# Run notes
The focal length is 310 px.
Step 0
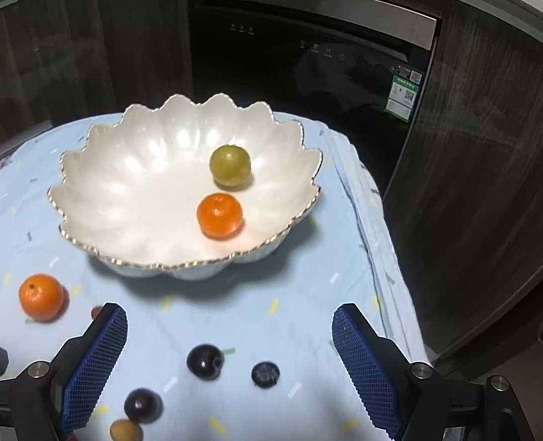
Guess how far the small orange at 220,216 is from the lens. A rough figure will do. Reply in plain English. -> The camera is separated from the small orange at 220,216 by 287 millimetres.
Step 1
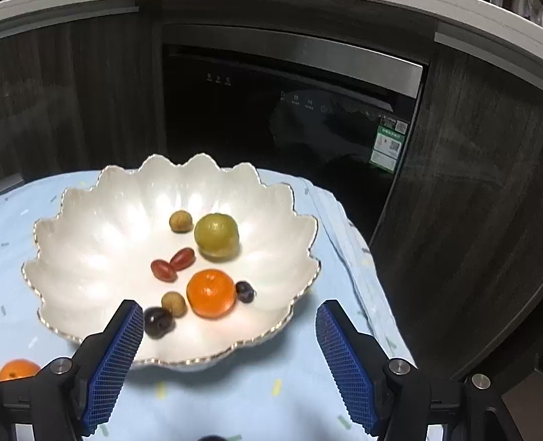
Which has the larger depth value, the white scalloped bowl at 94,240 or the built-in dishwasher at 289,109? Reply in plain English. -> Given the white scalloped bowl at 94,240 and the built-in dishwasher at 289,109, the farther one from the lens is the built-in dishwasher.
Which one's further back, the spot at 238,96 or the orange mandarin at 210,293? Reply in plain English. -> Of the spot at 238,96 and the orange mandarin at 210,293, the one with the larger depth is the spot at 238,96.
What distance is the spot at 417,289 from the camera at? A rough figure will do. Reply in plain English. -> The z-distance from the camera to the spot at 417,289 is 514 millimetres.
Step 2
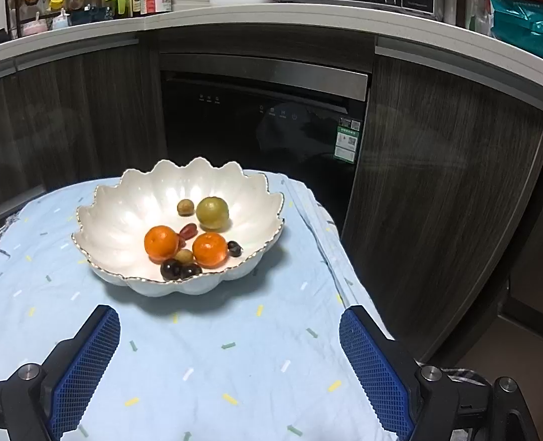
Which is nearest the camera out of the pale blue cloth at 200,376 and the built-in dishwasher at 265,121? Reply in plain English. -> In the comparison between the pale blue cloth at 200,376 and the built-in dishwasher at 265,121, the closer to the camera is the pale blue cloth.
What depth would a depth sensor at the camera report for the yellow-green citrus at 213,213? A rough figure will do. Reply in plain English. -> Seen from the camera, the yellow-green citrus at 213,213 lies at a depth of 425 millimetres.
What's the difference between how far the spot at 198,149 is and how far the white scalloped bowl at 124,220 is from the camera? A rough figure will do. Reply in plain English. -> With the white scalloped bowl at 124,220 set to zero depth, the spot at 198,149 sits at 392 millimetres.
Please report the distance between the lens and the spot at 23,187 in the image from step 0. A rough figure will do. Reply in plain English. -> Relative to the camera, the spot at 23,187 in the image from step 0 sits at a depth of 333 millimetres.
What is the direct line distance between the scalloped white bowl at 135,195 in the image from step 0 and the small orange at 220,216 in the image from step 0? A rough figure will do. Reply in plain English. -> Measured in 3D, the distance from the scalloped white bowl at 135,195 in the image from step 0 to the small orange at 220,216 in the image from step 0 is 127 millimetres.
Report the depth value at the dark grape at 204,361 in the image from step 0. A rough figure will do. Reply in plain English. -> By my estimate, the dark grape at 204,361 in the image from step 0 is 206 millimetres from the camera.
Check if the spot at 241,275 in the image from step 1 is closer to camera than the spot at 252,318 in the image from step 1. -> No
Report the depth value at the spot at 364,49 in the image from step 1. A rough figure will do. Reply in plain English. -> The camera sees the spot at 364,49 in the image from step 1 at a depth of 386 millimetres.
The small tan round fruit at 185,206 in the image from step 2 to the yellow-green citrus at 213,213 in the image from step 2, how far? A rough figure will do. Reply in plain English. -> Between the small tan round fruit at 185,206 in the image from step 2 and the yellow-green citrus at 213,213 in the image from step 2, the distance is 67 millimetres.
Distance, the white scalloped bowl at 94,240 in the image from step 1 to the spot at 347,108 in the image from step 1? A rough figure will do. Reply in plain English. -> As the crow flies, the white scalloped bowl at 94,240 in the image from step 1 to the spot at 347,108 in the image from step 1 is 405 millimetres.
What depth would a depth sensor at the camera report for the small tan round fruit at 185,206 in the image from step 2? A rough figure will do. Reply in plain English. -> The depth at the small tan round fruit at 185,206 in the image from step 2 is 465 millimetres.
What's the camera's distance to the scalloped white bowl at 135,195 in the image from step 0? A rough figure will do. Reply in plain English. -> The picture puts the scalloped white bowl at 135,195 in the image from step 0 at a depth of 340 millimetres.
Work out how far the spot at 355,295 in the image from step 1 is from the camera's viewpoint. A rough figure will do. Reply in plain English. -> The picture puts the spot at 355,295 in the image from step 1 at a depth of 315 millimetres.
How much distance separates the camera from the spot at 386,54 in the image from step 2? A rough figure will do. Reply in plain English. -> Relative to the camera, the spot at 386,54 in the image from step 2 sits at a depth of 437 millimetres.
